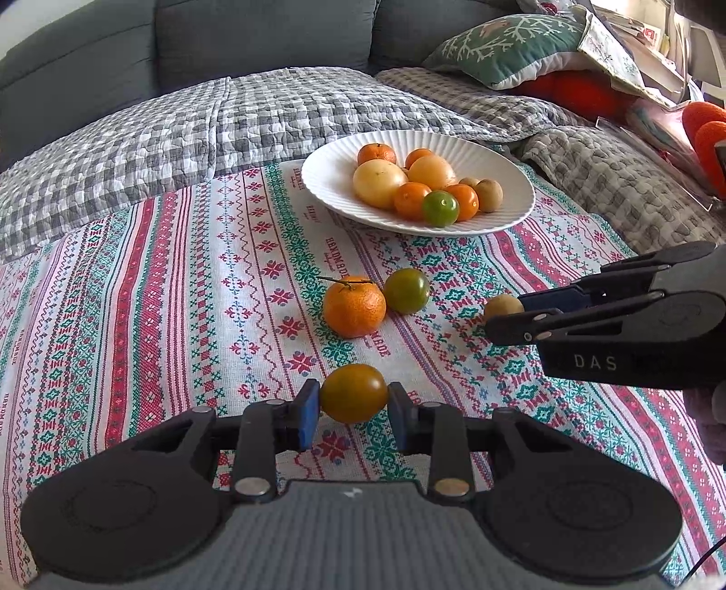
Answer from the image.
Need the closer of the greenish-orange fruit at pixel (354,393) and the surface at (426,241) to the camera. Answer: The greenish-orange fruit at pixel (354,393).
Say the depth of the patterned cloth at pixel (159,295). Answer in inches. Roughly is fine. Answer: About 9 inches.
How much distance separates the camera from the green fruit at pixel (406,291) (inches)? Roughly is fine. Answer: About 8 inches.
Ranking the surface at (473,307) and the plate at pixel (327,182) by distance from the camera, which comes out farther? Answer: The plate at pixel (327,182).
Please identify which of the surface at (374,230) and the small brown fruit at pixel (502,307) is nearest the camera. Answer: The small brown fruit at pixel (502,307).
Let me know the depth of the surface at (185,278). Answer in inches. Roughly is fine. Answer: About 9 inches.
From where this photo was taken, how far away is the surface at (437,41) (inches)? Roughly is fine. Answer: About 27 inches.
Is the surface at (187,165) or is the surface at (106,388) the farther one from the camera? Answer: The surface at (187,165).
